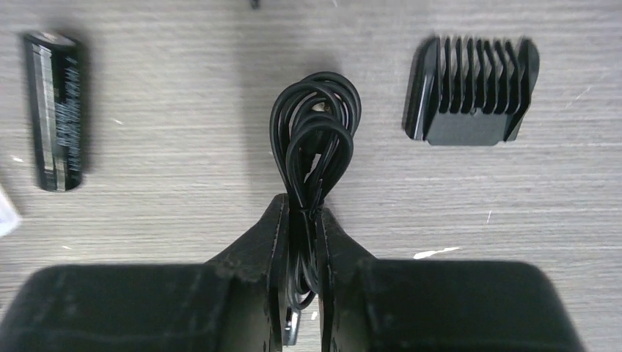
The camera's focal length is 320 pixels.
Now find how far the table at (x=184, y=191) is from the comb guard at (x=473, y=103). ~14.1 centimeters
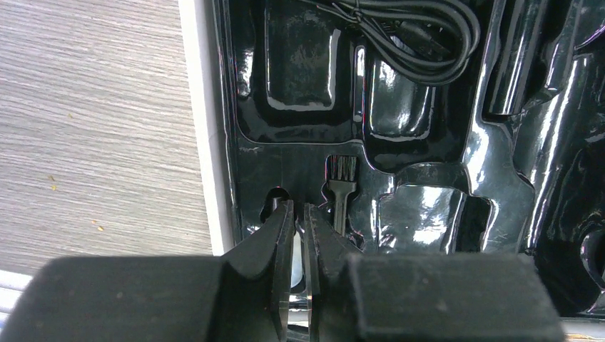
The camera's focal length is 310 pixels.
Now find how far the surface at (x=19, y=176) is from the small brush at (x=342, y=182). ~22.8 centimeters
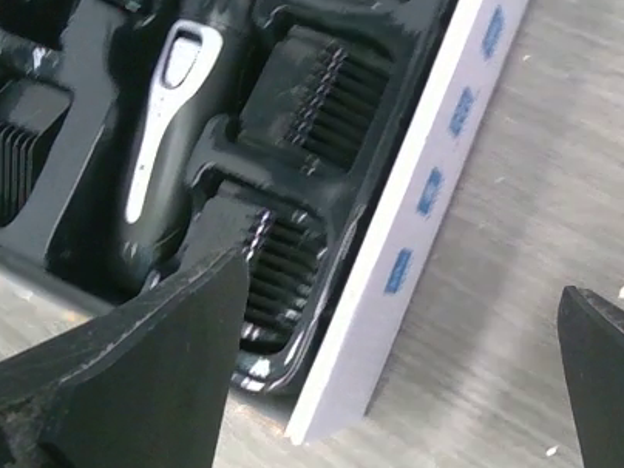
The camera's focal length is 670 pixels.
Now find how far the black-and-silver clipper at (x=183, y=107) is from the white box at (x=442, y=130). ~9.5 centimeters
